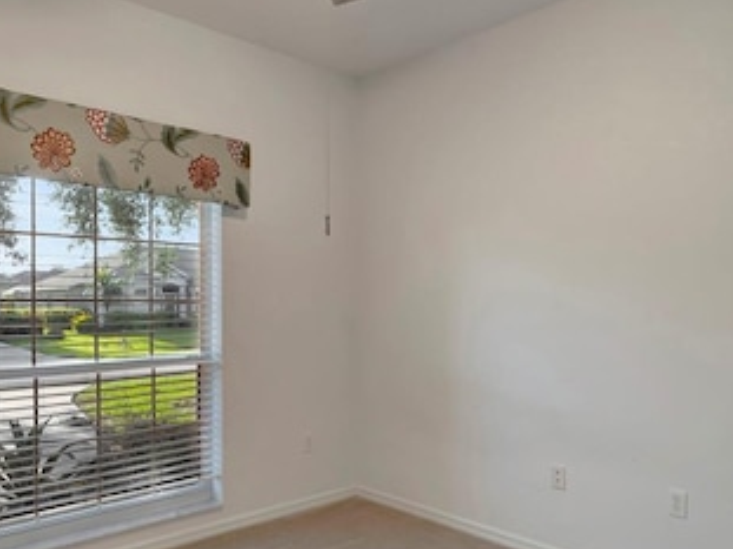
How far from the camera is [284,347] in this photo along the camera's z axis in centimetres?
359

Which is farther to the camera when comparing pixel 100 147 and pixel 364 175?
pixel 364 175

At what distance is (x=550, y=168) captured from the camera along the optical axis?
3200 millimetres

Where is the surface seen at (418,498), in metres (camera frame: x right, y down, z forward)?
(0.27, 1.26, 3.65)

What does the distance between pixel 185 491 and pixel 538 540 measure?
1.74m

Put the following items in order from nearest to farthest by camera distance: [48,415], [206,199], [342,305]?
[48,415], [206,199], [342,305]

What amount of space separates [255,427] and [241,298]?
70 cm

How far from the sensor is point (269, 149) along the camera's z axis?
11.7 feet

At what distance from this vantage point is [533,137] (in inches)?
128

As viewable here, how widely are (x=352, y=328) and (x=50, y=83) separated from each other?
7.05 ft

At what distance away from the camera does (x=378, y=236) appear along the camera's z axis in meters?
3.90

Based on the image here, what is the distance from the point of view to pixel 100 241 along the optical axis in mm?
2877

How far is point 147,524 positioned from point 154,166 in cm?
169

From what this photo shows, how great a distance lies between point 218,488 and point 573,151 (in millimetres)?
2379

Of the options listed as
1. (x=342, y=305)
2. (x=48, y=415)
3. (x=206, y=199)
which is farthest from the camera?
(x=342, y=305)

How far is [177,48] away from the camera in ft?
10.3

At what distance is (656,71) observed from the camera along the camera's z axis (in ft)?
9.49

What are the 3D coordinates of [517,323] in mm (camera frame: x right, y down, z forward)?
(714, 248, 3285)

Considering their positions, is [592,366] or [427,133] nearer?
[592,366]

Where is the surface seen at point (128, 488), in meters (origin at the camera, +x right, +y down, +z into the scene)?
(-1.15, 1.03, 2.98)

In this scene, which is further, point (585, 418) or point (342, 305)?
point (342, 305)

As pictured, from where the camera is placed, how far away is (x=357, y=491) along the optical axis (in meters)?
3.94

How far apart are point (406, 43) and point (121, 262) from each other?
6.12 feet
